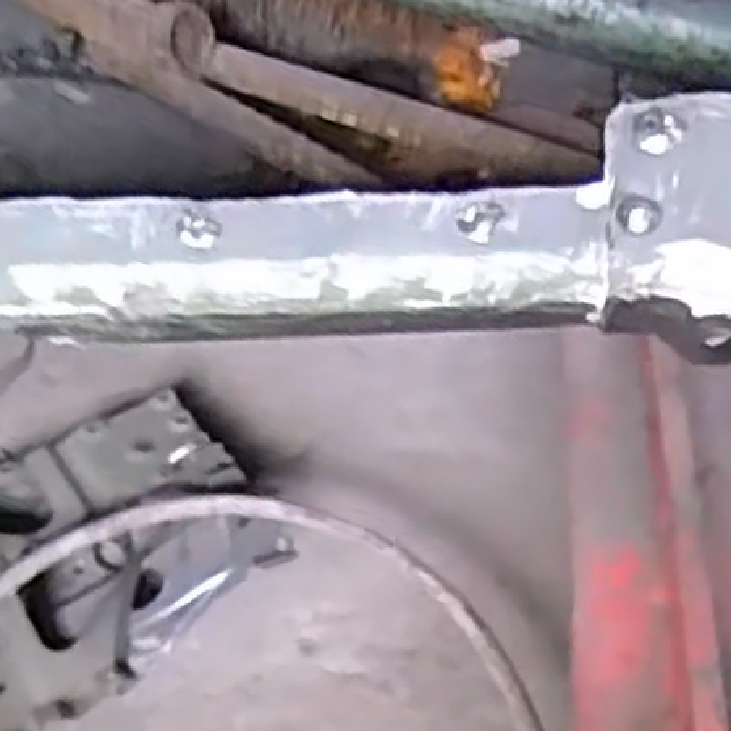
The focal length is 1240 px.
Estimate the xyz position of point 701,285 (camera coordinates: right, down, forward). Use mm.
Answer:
(69, -16, 254)

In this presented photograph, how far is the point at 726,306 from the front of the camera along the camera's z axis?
256mm

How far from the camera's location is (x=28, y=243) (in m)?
0.261

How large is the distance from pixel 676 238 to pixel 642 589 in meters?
0.363

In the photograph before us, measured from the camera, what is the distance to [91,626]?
819mm

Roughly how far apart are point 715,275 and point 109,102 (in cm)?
18.8

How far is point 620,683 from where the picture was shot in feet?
1.761

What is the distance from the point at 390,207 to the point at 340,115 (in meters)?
0.110

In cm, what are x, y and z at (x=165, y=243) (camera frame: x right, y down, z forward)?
(-3.9, -2.3, 25.6)

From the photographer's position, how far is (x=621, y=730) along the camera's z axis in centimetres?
52.6

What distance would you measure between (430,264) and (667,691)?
0.337 m

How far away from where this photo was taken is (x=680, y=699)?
52.1 centimetres

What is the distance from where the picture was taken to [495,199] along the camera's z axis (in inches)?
9.49

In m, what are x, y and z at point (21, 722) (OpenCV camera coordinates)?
(-0.217, 0.227, 0.781)

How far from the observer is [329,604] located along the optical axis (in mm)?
841

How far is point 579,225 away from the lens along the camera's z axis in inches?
9.64

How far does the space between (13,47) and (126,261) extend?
0.173 metres

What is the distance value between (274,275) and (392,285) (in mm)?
24
